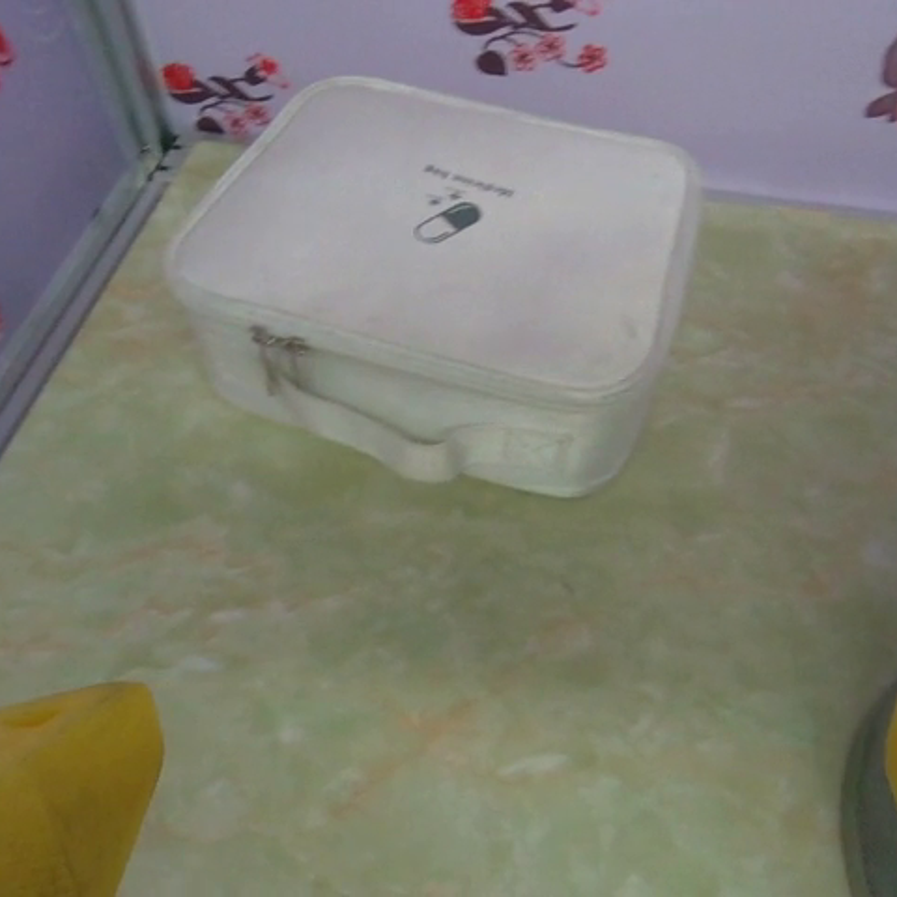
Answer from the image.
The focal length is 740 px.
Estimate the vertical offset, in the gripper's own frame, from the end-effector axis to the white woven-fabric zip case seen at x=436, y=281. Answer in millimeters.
down: 33 mm
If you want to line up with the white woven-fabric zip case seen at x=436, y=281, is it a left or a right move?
left
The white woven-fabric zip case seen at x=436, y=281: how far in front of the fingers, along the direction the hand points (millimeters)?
290 mm
